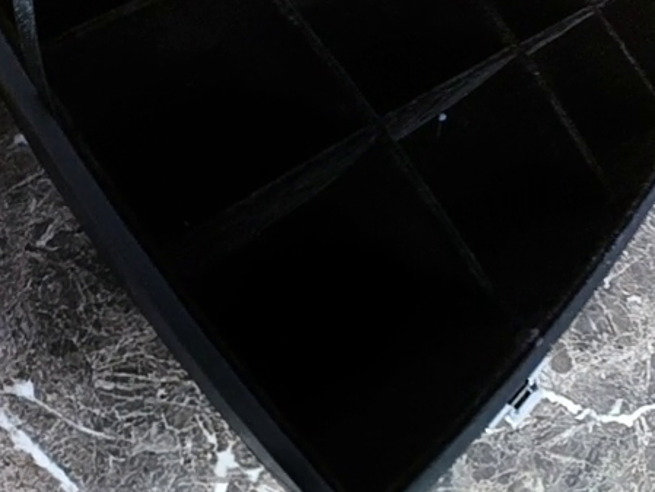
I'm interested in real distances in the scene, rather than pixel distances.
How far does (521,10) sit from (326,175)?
0.560 ft

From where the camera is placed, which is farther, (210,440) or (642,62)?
(642,62)

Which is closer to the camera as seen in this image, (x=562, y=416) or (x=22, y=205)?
(x=22, y=205)

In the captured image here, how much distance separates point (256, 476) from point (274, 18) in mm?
164

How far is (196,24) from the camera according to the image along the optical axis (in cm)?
16.1

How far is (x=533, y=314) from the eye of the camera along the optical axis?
146 millimetres

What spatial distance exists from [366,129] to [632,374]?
230 mm

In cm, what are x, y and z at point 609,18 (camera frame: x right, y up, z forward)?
(17.8, 14.9, 26.4)

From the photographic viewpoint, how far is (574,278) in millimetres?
152

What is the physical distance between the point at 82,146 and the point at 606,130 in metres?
0.253

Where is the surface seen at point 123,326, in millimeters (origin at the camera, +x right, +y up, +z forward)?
(-73, -28, 167)

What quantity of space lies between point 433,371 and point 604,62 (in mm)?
201

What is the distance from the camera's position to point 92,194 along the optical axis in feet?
0.332

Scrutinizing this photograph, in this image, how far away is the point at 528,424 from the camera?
0.222m

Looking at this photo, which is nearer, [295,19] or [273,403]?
[273,403]

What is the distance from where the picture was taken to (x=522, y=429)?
0.220 m

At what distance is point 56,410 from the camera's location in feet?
0.499

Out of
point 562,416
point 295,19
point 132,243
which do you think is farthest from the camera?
point 562,416

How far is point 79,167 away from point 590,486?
285 millimetres

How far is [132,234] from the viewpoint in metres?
0.103

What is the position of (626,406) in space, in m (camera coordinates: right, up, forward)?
(0.180, -0.093, 0.252)

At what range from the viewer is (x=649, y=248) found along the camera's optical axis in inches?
11.22

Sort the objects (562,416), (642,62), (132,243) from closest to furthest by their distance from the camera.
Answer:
(132,243) < (562,416) < (642,62)
